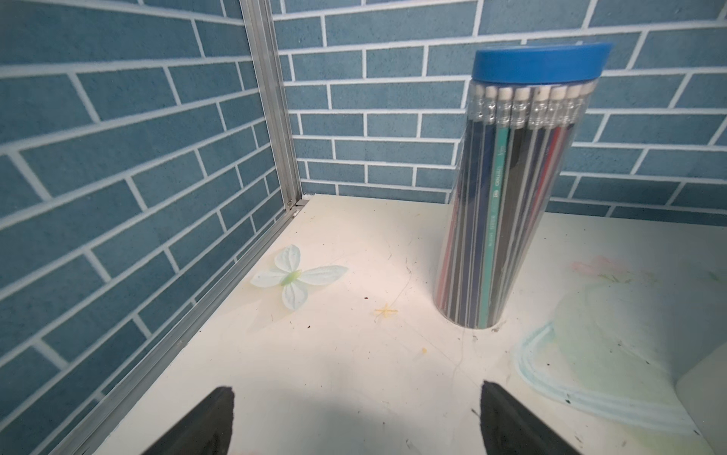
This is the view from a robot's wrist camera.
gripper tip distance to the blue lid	17.0 cm.
